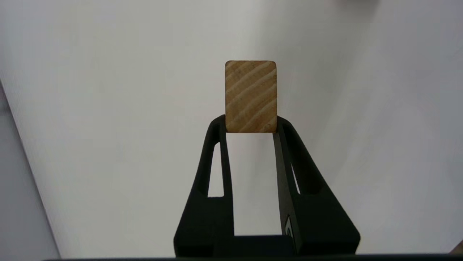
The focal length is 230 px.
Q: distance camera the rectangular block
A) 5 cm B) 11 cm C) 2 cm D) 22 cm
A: B
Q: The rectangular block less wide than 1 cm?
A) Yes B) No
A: B
